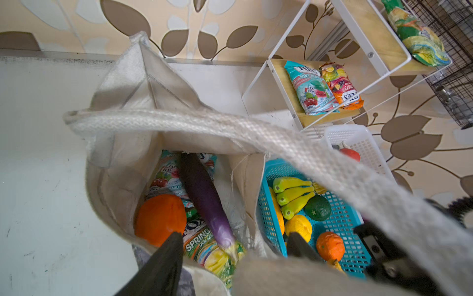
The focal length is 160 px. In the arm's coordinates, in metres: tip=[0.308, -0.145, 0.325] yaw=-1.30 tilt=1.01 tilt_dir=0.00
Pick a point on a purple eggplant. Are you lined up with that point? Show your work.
Purple eggplant: pixel (196, 180)
Where the gripper would land if lowered vertically: (234, 243)
Error right in the image ≈ 0.008 m (measured in the arm's xy plane; from this camera angle, the point appears left of the landing spot)
Error up in the image ≈ 0.091 m
Image right, in the arm's axes = (cos(yaw), sin(yaw)) = (cos(-1.30), sin(-1.30)) = (0.267, -0.964)
Image up, in the arm's axes = (-sin(yaw), cos(yaw)) = (0.964, 0.267)
Move = error right × image right + error up × image up = 0.008 × (0.267, -0.964) + 0.091 × (0.964, 0.267) = (0.090, 0.017) m
New position = tip + move = (0.308, -0.145) + (0.090, 0.017) = (0.398, -0.128) m
Length of the move = √(0.090² + 0.017²) = 0.092 m
Lined up (within 0.02 m)? 0.092 ≥ 0.02, so no
